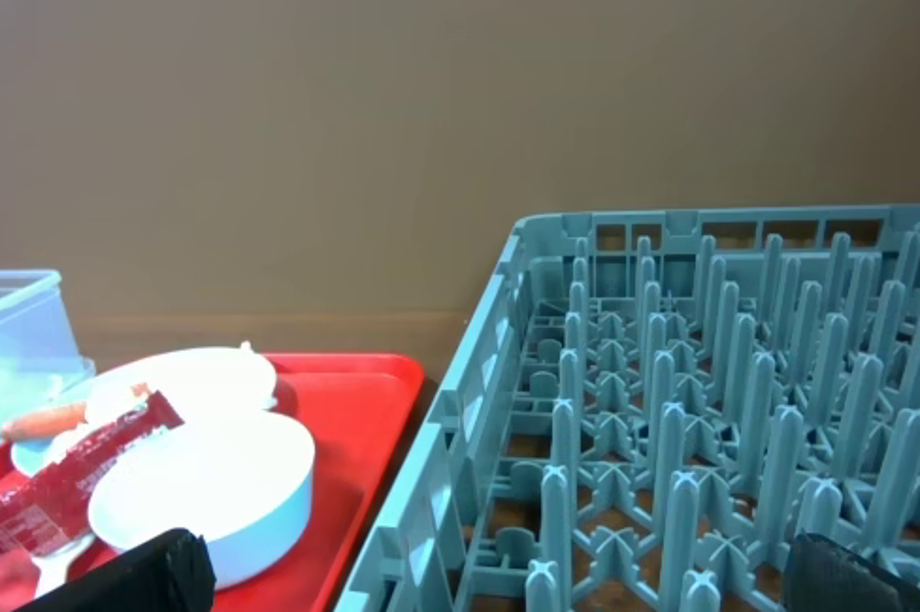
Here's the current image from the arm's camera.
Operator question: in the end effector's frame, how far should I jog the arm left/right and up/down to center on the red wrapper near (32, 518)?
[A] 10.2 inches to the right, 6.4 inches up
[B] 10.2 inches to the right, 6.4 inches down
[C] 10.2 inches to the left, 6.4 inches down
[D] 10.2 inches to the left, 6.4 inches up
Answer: C
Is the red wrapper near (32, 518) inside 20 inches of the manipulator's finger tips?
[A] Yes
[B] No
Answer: A
